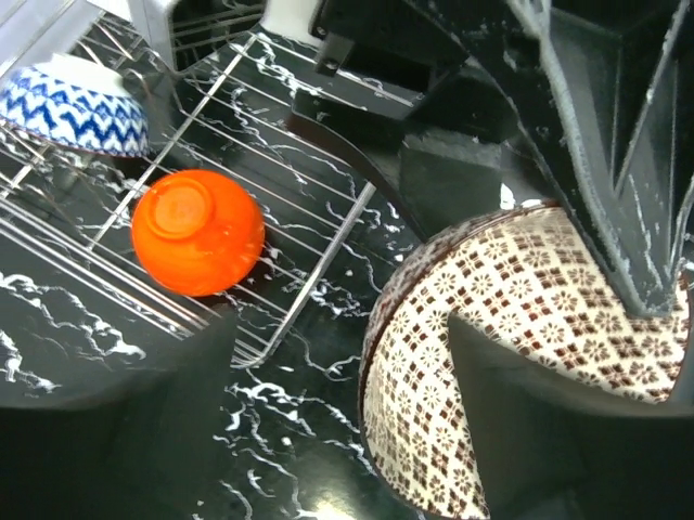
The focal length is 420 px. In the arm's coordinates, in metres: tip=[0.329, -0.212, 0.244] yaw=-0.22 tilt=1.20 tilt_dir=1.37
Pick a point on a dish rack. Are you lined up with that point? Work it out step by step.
Dish rack: at (39, 219)
Where the gripper would land if lowered straight down: (353, 374)
Offset right in the picture ≈ -0.314 m
Offset up in the picture ≈ 0.144 m
Picture right, in the arm's axes = (cos(yaw), sin(yaw)) = (cos(-0.22), sin(-0.22)) = (0.976, -0.218)
Picture up, in the arm's axes = (-sin(yaw), cos(yaw)) = (0.218, 0.976)
Move = offset right × picture right + offset up × picture up = -0.314 × (0.976, -0.218) + 0.144 × (0.218, 0.976) = (-0.275, 0.209) m
Target = tip + move = (0.329, -0.212) + (-0.275, 0.209) = (0.054, -0.003) m
Length of the move = √((-0.275)² + 0.209²) = 0.345 m
Lined up (within 0.02 m)? 0.345 ≥ 0.02, so no
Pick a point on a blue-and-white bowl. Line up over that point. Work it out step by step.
Blue-and-white bowl: at (71, 102)
Where the gripper would land if lowered straight down: (353, 374)
Offset right in the picture ≈ -0.217 m
Offset up in the picture ≈ 0.189 m
Picture right, in the arm's axes = (cos(yaw), sin(yaw)) = (cos(-0.22), sin(-0.22)) = (0.976, -0.218)
Picture up, in the arm's axes = (-sin(yaw), cos(yaw)) = (0.218, 0.976)
Move = offset right × picture right + offset up × picture up = -0.217 × (0.976, -0.218) + 0.189 × (0.218, 0.976) = (-0.171, 0.232) m
Target = tip + move = (0.329, -0.212) + (-0.171, 0.232) = (0.158, 0.020) m
Length of the move = √((-0.171)² + 0.232²) = 0.288 m
Lined up before the move (within 0.02 m)? 0.288 ≥ 0.02, so no
